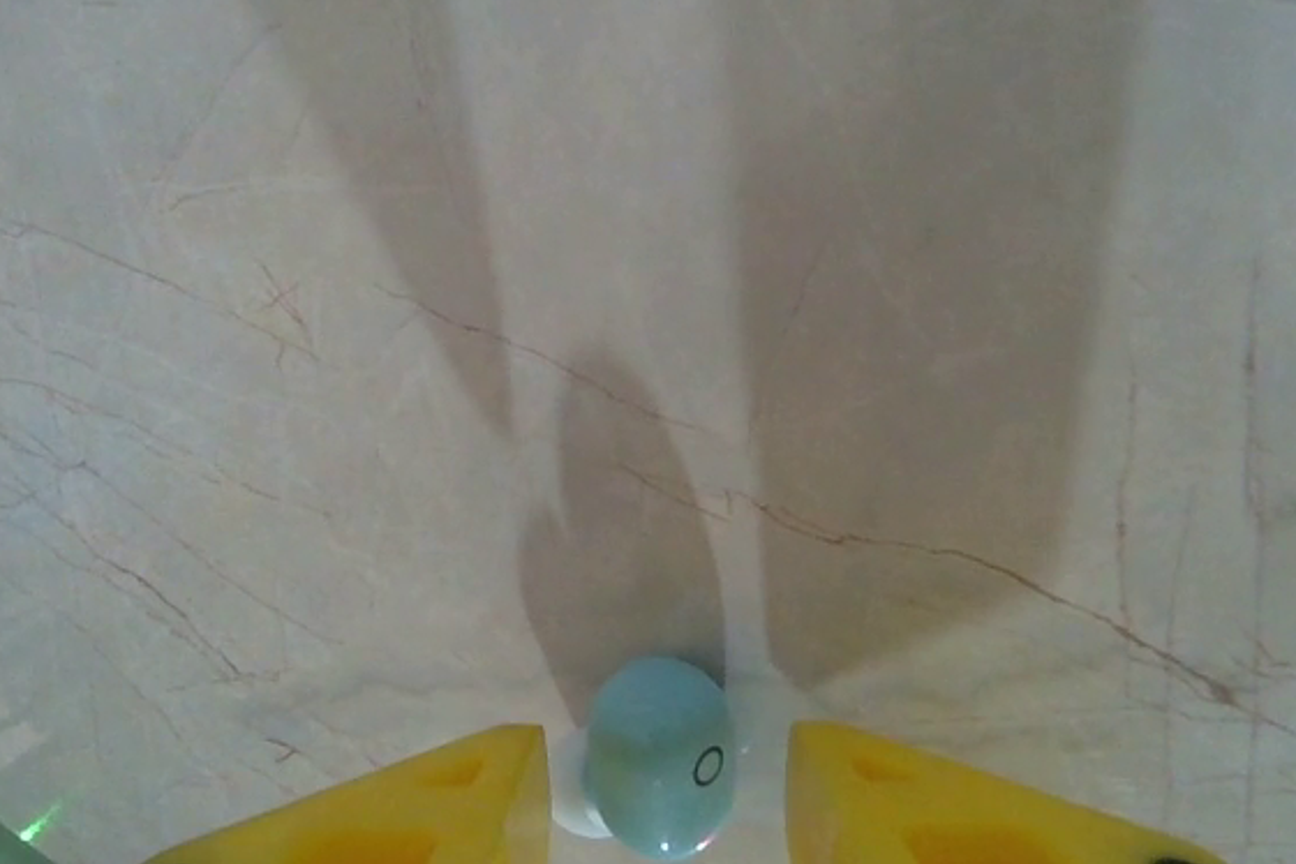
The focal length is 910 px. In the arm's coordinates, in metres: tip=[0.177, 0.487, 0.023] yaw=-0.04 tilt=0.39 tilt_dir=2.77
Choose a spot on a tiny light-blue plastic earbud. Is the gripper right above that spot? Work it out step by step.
Tiny light-blue plastic earbud: at (659, 763)
Where the gripper would land: (662, 766)
Error right in the picture: about 0.001 m
Error up in the picture: about 0.003 m
Picture right, in the arm's axes = (cos(yaw), sin(yaw)) = (cos(-0.04), sin(-0.04)) = (0.999, -0.040)
Picture up, in the arm's axes = (-sin(yaw), cos(yaw)) = (0.040, 0.999)
Move = error right * picture right + error up * picture up = 0.001 * (0.999, -0.040) + 0.003 * (0.040, 0.999) = (0.001, 0.003) m
Target = tip + move = (0.177, 0.487) + (0.001, 0.003) = (0.178, 0.490) m
Distance to move = sqrt(0.001^2 + 0.003^2) = 0.003 m
Lined up (within 0.02 m)? 0.003 < 0.02, so yes
